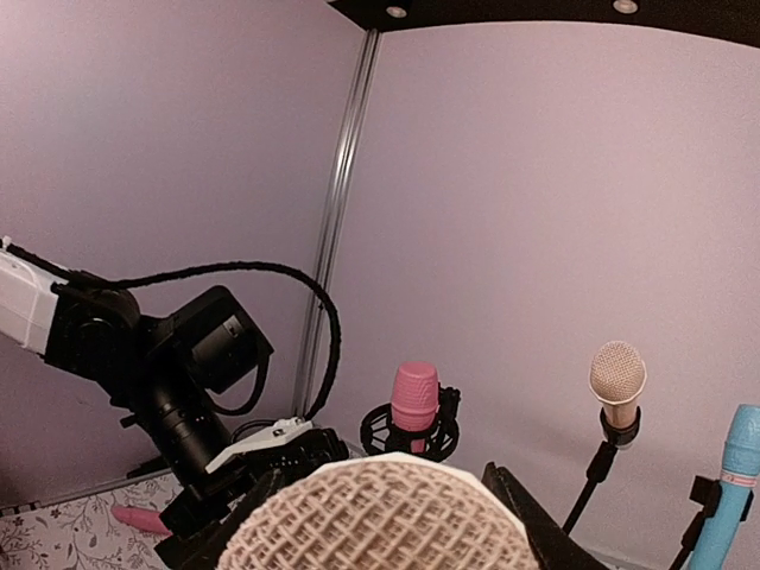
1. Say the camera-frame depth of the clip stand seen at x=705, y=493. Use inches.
about 10.4 inches
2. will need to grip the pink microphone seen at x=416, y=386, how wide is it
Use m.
about 0.041 meters
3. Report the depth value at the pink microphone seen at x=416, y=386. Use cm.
about 35.0 centimeters
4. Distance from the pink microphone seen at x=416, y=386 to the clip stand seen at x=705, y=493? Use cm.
about 31.3 centimeters
